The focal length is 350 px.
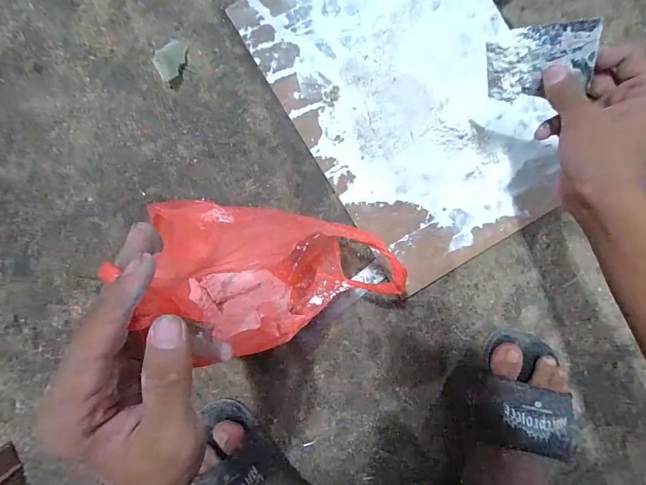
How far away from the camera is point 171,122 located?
43.2cm

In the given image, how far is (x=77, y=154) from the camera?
44.1cm

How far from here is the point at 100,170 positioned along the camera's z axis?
0.44 m

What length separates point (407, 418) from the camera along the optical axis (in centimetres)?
45.1

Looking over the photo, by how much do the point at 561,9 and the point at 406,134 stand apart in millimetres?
238

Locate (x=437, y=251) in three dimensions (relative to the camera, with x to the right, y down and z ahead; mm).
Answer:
(142, 12, 430)

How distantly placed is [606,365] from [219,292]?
0.50 metres

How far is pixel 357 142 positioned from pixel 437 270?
0.19 meters

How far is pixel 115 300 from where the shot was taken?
0.15 metres

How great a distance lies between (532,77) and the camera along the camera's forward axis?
1.013ft

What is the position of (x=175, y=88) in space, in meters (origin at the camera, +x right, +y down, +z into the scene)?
(-0.187, -0.195, 0.438)

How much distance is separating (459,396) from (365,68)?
42.9cm

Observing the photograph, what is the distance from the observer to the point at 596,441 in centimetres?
44.4

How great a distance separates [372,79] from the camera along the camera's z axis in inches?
16.56

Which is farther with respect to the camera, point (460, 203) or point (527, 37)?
point (460, 203)

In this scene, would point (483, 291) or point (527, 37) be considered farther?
point (483, 291)

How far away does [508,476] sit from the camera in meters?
0.41

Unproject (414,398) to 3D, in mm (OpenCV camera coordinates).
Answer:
(119, 204, 451)

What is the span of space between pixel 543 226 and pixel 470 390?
8.84 inches

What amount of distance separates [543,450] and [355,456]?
0.22 m

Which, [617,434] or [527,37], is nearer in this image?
[527,37]
